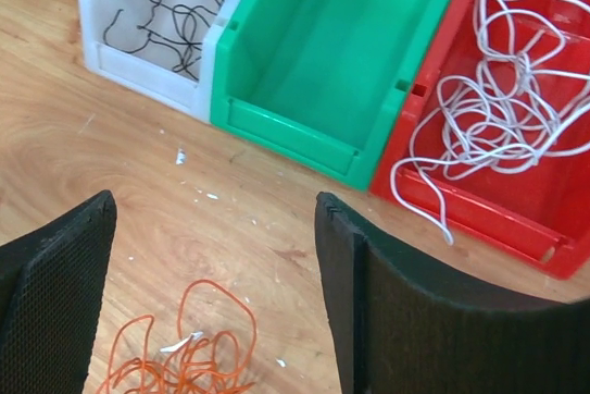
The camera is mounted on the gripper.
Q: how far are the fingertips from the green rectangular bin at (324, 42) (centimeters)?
25.3
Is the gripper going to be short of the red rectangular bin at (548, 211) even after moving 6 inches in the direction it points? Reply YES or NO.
NO
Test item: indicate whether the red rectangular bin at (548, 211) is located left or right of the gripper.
right
